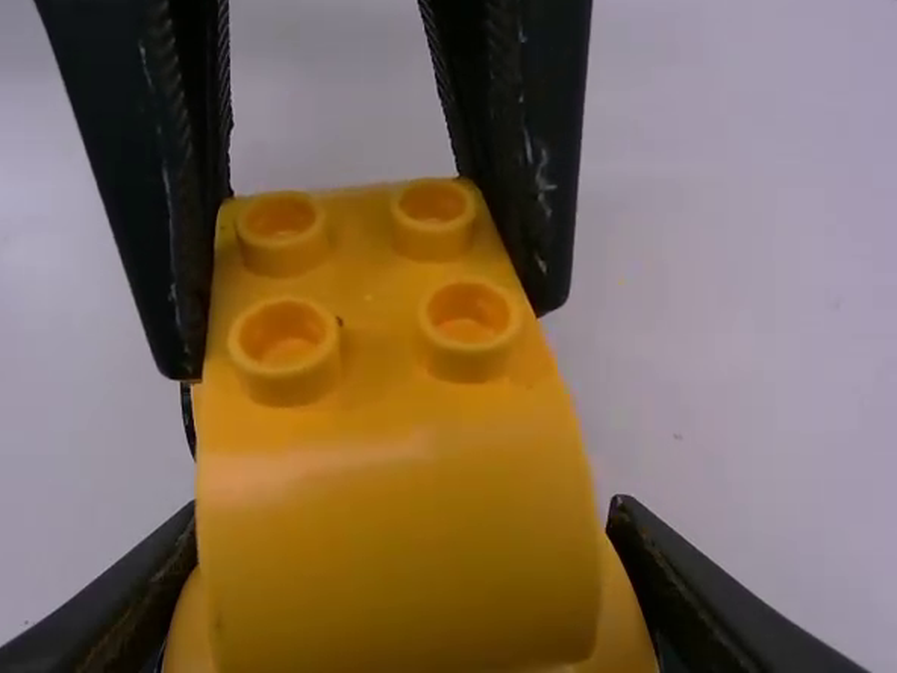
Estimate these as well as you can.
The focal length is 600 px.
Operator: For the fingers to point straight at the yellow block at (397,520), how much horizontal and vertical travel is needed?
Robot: About 0.002 m left and 0.036 m up.
